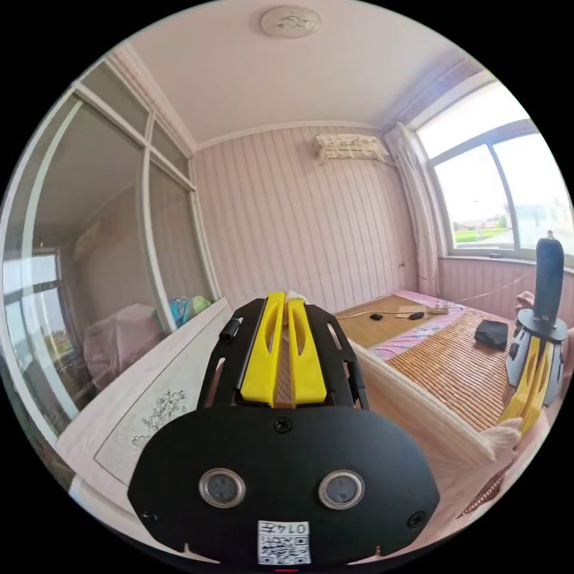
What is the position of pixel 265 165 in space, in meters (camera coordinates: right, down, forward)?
(-0.294, -1.617, 1.776)

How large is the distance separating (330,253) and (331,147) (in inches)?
57.08

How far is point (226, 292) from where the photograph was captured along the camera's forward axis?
206.0 cm

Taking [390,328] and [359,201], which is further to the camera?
[359,201]

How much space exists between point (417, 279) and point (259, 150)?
3062mm

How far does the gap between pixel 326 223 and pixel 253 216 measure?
930mm

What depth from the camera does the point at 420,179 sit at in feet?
5.45

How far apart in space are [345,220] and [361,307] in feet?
3.84

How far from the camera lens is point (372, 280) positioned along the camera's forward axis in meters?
2.25

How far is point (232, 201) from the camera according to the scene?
1830mm

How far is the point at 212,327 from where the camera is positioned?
4.520 ft

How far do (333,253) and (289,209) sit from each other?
79.8 cm

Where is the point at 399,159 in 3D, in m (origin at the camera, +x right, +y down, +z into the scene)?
(1.737, -2.083, 1.767)

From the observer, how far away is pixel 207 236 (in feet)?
6.10

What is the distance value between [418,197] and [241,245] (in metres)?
2.60

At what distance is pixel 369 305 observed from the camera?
209.0cm

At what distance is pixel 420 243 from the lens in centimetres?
200.3

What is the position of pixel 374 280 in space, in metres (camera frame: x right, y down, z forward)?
(1.250, -0.188, 2.255)

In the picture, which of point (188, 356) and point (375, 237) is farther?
point (375, 237)

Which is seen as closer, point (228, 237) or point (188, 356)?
point (188, 356)

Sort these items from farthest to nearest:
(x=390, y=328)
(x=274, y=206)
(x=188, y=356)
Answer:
(x=274, y=206) > (x=390, y=328) > (x=188, y=356)

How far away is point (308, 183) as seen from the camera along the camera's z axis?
74.32 inches

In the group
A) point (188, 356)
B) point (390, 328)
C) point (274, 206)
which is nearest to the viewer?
point (188, 356)
